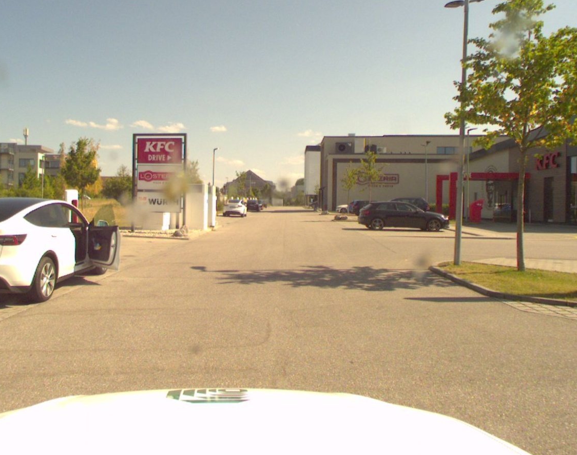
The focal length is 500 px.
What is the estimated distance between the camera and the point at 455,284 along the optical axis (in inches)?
380

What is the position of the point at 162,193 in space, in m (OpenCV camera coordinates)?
(-5.57, -1.43, 21.03)

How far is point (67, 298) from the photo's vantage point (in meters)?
7.53

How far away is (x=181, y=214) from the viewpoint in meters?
24.2

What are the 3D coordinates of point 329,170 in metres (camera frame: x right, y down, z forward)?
(4.39, -6.82, 61.67)

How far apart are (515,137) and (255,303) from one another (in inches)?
249

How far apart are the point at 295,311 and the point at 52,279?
389 centimetres

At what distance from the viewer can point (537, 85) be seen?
33.4ft

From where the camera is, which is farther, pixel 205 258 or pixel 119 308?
pixel 205 258

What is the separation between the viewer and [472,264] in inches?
486

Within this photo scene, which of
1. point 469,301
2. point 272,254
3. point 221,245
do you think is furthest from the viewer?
point 221,245

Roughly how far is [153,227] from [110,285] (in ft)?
46.9

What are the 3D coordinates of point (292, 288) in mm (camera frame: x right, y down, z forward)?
(1, 1043, 8915)

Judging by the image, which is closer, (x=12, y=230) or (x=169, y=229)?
(x=12, y=230)

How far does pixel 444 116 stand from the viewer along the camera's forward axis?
40.6 ft

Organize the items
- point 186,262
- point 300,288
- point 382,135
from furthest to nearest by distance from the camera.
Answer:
point 382,135, point 186,262, point 300,288

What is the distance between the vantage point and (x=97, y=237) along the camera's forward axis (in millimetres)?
9252

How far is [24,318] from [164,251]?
28.6 ft

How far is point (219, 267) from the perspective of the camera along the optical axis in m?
11.5

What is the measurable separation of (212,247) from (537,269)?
9065 millimetres

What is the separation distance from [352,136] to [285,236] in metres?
46.8

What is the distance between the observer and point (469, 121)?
12051 mm

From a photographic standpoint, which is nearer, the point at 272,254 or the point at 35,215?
the point at 35,215
